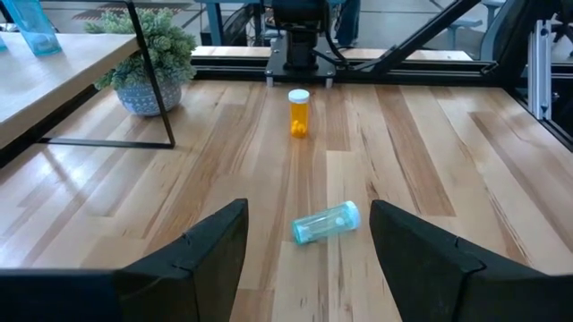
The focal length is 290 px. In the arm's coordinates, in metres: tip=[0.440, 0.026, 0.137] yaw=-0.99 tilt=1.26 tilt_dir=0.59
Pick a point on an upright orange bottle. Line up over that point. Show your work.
Upright orange bottle: at (299, 112)
Spot straight below the gripper: below the image
Error right in the image ≈ 0.001 m
Error up in the image ≈ 0.269 m
Image right, in the arm's axes = (cos(yaw), sin(yaw)) = (cos(-0.99), sin(-0.99)) = (0.549, -0.836)
Image up, in the arm's axes = (-sin(yaw), cos(yaw)) = (0.836, 0.549)
Move = error right · image right + error up · image up = 0.001 · (0.549, -0.836) + 0.269 · (0.836, 0.549) = (0.225, 0.147) m
Goal = tip + move = (0.440, 0.026) + (0.225, 0.147) = (0.665, 0.173) m
Length of the move = √(0.225² + 0.147²) = 0.269 m
Already lined up (within 0.02 m)? 0.269 ≥ 0.02, so no
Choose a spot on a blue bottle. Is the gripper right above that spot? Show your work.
Blue bottle: at (325, 222)
Spot straight below the gripper: below the image
Error right in the image ≈ 0.021 m
Error up in the image ≈ 0.108 m
Image right, in the arm's axes = (cos(yaw), sin(yaw)) = (cos(-0.99), sin(-0.99)) = (0.549, -0.836)
Image up, in the arm's axes = (-sin(yaw), cos(yaw)) = (0.836, 0.549)
Move = error right · image right + error up · image up = 0.021 · (0.549, -0.836) + 0.108 · (0.836, 0.549) = (0.102, 0.042) m
Goal = tip + move = (0.440, 0.026) + (0.102, 0.042) = (0.542, 0.068) m
Length of the move = √(0.102² + 0.042²) = 0.110 m
Lined up (within 0.02 m)? 0.110 ≥ 0.02, so no
